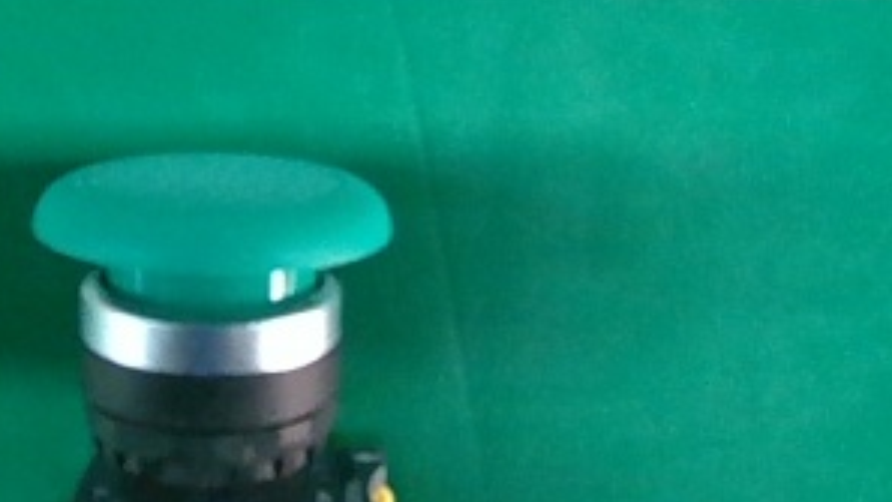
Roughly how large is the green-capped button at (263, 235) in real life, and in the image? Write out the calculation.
True size ≈ 4.0 cm
Edge pixels: (37, 235), (388, 235)
Size in pixels = 388 - 37 = 351 px
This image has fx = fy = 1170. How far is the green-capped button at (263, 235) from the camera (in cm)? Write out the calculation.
Distance = focal length * true size / size in pixels = 1170 * 4.0 / 351 = 13.3 cm
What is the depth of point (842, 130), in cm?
14.9
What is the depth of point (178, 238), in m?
0.127
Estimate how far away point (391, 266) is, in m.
0.153
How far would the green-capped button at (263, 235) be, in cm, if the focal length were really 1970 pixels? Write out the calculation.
Distance = focal length * true size / size in pixels = 1970 * 4.0 / 351 = 22.5 cm
